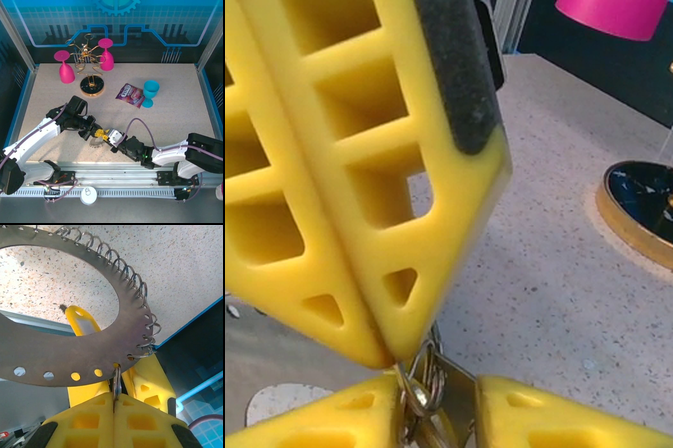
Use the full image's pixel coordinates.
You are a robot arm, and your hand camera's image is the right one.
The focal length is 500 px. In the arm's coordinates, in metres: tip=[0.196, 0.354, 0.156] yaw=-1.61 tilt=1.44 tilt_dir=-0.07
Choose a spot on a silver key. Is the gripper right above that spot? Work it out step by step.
Silver key: at (450, 447)
Where the gripper would land: (436, 412)
Error right in the image ≈ 0.004 m
Error up in the image ≈ -0.003 m
Image right, in the arm's axes = (cos(yaw), sin(yaw)) = (cos(-1.61), sin(-1.61)) = (-0.039, -0.999)
Image up, in the arm's axes = (-sin(yaw), cos(yaw)) = (0.999, -0.039)
Move = error right × image right + error up × image up = 0.004 × (-0.039, -0.999) + (-0.003) × (0.999, -0.039) = (-0.003, -0.004) m
New position = tip + move = (0.196, 0.354) + (-0.003, -0.004) = (0.193, 0.350) m
Length of the move = √((-0.003)² + (-0.004)²) = 0.005 m
Lined up (within 0.02 m)? 0.005 < 0.02, so yes
